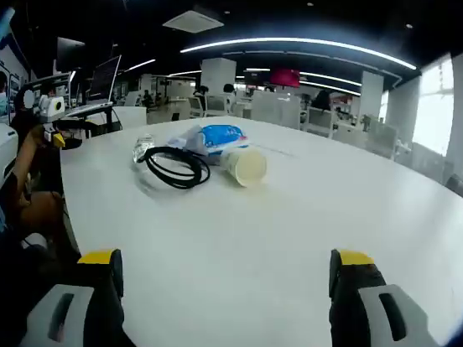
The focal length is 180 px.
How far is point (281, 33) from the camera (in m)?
2.92
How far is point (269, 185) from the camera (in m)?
0.36
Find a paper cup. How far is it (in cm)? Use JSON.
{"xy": [244, 163], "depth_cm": 32.5}
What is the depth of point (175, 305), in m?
0.13
